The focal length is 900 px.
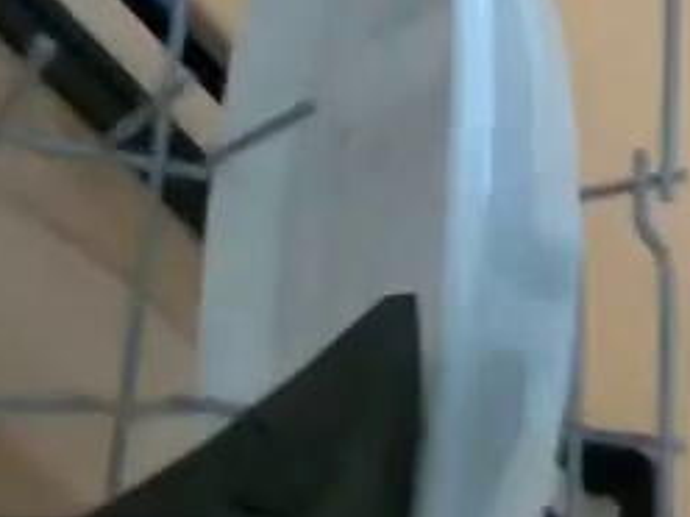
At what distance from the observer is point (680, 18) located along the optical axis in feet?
1.61

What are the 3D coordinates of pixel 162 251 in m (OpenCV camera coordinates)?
(-0.068, -0.003, 0.366)

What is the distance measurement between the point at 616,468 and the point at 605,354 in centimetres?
5.7

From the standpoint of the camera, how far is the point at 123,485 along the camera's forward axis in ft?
1.14

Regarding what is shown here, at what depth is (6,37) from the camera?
0.35 meters

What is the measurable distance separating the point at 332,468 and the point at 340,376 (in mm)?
16

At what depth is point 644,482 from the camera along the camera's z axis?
1.384 feet

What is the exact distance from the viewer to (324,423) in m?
0.07

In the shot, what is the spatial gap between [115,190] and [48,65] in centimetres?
5.2

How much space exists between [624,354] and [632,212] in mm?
75

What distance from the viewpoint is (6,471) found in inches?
13.16

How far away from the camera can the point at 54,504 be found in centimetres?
33.9

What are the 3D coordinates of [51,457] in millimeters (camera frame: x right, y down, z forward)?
(-100, 68, 340)

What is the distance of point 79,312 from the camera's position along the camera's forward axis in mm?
350

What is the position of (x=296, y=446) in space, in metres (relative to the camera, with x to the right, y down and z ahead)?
(-0.003, 0.014, 0.071)

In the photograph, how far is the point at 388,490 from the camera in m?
0.09
